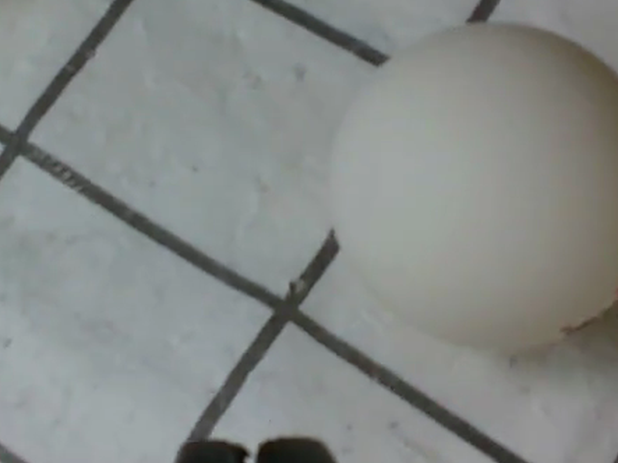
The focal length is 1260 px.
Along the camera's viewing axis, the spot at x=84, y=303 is 182 mm out.
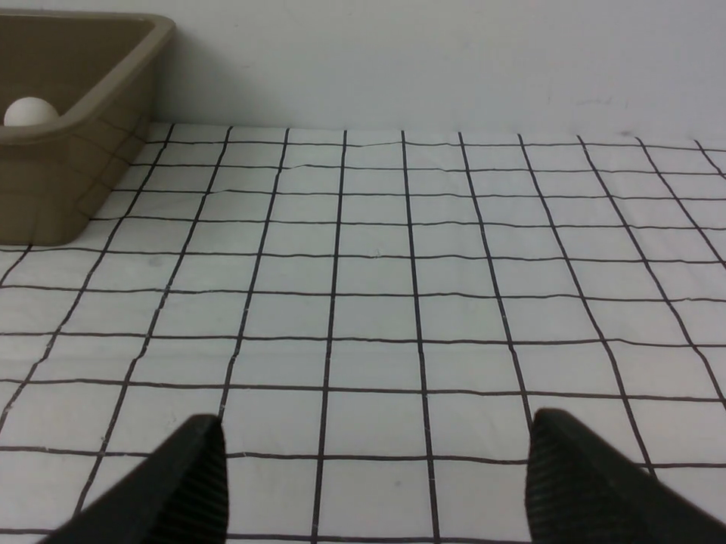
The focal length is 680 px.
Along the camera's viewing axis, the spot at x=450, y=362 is 350 mm out.
